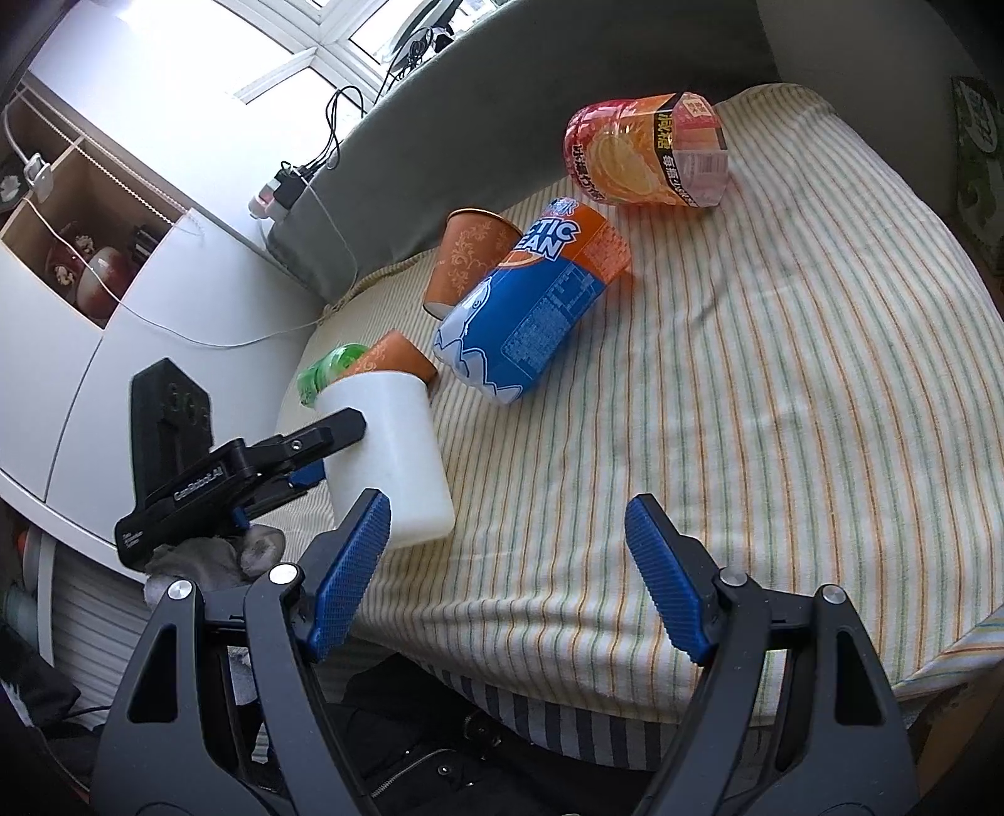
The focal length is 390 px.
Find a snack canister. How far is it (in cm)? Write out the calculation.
Location: (500, 338)
Edges: (498, 266), (569, 331)
Apparent span = sqrt((569 - 498)^2 + (331 - 266)^2) = 96 px
Real span: about 5.5 cm
Depth = focal length * real span / apparent span = 390 * 5.5 / 96 = 22.3 cm
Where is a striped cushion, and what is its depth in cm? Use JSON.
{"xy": [792, 370], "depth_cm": 13.7}
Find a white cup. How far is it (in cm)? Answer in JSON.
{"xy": [399, 460], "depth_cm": 18.9}
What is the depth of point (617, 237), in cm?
20.4
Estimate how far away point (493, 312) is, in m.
0.204
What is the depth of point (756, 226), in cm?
18.0
